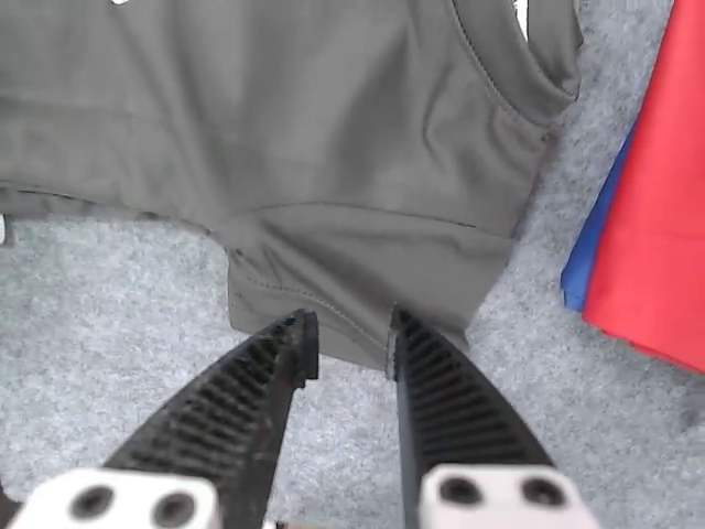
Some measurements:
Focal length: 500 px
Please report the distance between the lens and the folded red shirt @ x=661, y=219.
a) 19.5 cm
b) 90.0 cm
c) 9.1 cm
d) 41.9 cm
a
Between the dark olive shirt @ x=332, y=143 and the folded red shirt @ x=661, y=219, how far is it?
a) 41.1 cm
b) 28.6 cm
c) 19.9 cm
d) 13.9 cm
d
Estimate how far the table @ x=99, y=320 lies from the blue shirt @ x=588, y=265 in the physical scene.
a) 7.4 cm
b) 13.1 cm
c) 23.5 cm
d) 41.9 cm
c
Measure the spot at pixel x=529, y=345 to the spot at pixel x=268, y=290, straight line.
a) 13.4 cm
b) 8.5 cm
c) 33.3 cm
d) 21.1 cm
a
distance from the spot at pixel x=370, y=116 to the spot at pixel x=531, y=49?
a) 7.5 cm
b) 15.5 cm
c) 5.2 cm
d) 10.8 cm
a
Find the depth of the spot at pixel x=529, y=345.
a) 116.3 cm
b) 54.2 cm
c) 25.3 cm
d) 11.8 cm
c
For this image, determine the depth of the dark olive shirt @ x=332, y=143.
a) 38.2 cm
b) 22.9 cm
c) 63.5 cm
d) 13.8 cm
b
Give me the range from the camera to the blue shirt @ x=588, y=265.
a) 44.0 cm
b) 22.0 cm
b
